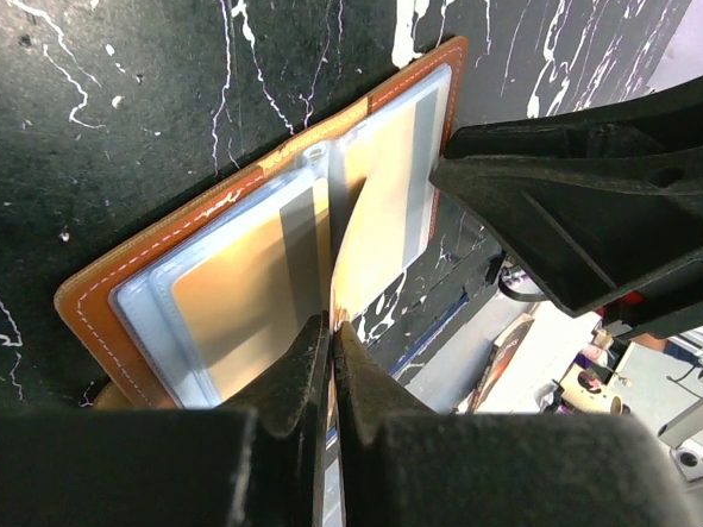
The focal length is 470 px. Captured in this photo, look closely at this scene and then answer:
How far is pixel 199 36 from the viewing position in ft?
0.30

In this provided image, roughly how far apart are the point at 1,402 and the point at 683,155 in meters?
0.19

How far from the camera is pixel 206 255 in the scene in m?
0.12

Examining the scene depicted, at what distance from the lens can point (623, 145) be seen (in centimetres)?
17.1

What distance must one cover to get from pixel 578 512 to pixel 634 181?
14.1 cm

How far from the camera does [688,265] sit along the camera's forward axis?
15.9 centimetres

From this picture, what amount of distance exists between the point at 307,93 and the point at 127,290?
6.8 centimetres

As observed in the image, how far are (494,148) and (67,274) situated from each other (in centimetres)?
16.1

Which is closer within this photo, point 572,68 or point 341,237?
point 341,237

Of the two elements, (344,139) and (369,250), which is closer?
(344,139)

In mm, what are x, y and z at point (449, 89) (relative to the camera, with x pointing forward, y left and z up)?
(178, -37, 66)

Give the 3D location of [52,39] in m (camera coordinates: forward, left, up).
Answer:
(0.073, 0.048, 0.036)

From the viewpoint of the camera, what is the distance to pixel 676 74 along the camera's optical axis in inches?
23.25

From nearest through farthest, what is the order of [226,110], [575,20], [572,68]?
[226,110] < [575,20] < [572,68]

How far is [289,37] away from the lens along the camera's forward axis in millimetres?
111

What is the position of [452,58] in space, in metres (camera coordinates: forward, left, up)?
(0.171, -0.037, 0.075)

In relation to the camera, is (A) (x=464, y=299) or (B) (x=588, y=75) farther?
(A) (x=464, y=299)

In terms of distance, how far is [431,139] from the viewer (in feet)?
0.60

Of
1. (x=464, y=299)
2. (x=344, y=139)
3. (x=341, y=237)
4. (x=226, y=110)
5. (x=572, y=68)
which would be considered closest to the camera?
(x=226, y=110)

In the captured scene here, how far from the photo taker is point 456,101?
19.2cm

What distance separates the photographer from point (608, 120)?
171 mm

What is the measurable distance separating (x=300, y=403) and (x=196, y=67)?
2.79 inches

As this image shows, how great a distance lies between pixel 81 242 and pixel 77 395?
46 mm
